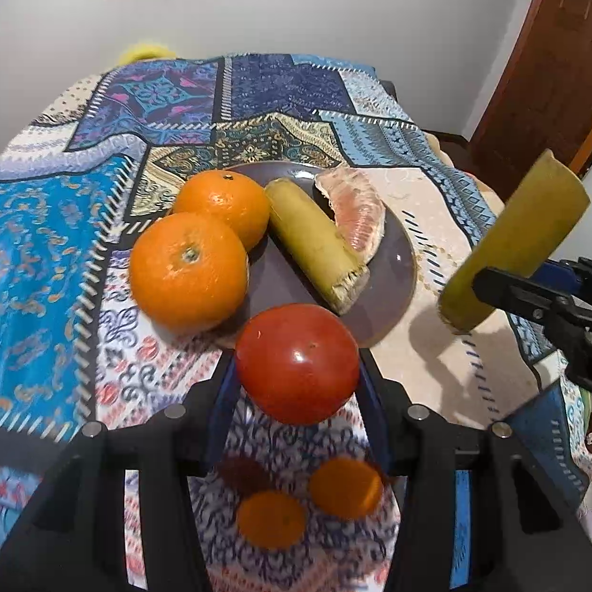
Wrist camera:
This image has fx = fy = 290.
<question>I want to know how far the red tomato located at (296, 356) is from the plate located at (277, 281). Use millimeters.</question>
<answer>About 116 millimeters</answer>
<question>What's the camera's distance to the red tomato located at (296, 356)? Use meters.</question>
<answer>About 0.090 meters</answer>
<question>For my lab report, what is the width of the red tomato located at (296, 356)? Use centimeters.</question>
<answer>About 4.1 centimeters</answer>
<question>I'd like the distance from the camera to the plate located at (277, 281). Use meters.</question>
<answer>About 0.202 meters</answer>
